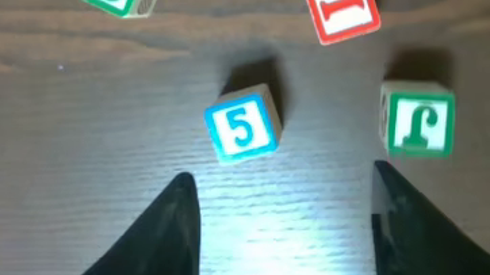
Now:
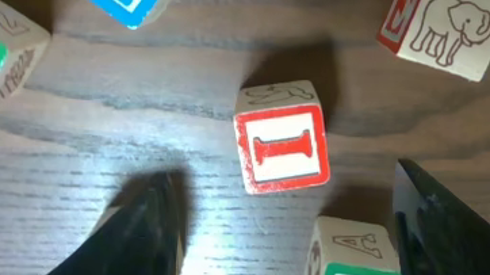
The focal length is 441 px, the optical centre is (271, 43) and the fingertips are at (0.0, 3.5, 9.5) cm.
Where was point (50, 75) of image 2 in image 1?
[170, 0]
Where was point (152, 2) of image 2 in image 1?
out of view
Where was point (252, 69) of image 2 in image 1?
out of view
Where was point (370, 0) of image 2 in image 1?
out of view
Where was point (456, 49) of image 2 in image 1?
out of view
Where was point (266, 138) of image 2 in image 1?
[329, 1]
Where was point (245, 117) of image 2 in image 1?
out of view
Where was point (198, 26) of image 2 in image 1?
out of view
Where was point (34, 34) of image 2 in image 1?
out of view
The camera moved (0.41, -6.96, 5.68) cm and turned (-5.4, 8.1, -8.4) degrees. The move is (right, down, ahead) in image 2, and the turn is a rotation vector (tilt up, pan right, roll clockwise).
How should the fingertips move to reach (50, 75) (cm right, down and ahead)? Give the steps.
In image 1: (170, 0)
Lens distortion: small
Corrected for the turn = (170, 0) rotated by (5.4, -8.1, 8.4) degrees = (111, -65)
Shift in y = -65 − 75 = -140 px
Pixels from centre = -65 − 43 = -108 px
Depth = (focal length × move down − pixels from centre × move ahead) ÷ shift = (441 × (-6.96) − (-108) × 5.68) ÷ (-140) = (-3069.36 − (-613.44)) ÷ (-140) = -2455.92 ÷ (-140) = 17.5 cm
Right of the camera = (x − centre x) × depth ÷ focal length = (50 − 271) × 17.5 ÷ 441 = -8.8 cm
Down from the camera = (y − centre y) × depth ÷ focal length = (75 − 43) × 17.5 ÷ 441 = 1.3 cm
Offset = (right, down, depth) − fingertips = (-8.8, 1.3, 17.5) − (0.0, 3.5, 9.5) = (-8.8, -2.2, 8.0) cm
Between the fingers? no
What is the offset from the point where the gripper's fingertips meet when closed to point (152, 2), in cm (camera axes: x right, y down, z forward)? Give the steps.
In image 1: out of view, so can't triangulate
Depth ≈ 14.0 cm
Right of the camera = (x − centre x) × depth ÷ focal length = (152 − 271) × 14.0 ÷ 441 = -3.8 cm
Down from the camera = (y − centre y) × depth ÷ focal length = (2 − 43) × 14.0 ÷ 441 = -1.3 cm
Offset = (right, down, depth) − fingertips = (-3.8, -1.3, 14.0) − (0.0, 3.5, 9.5) = (-3.8, -4.8, 4.5) cm
Between the fingers? no
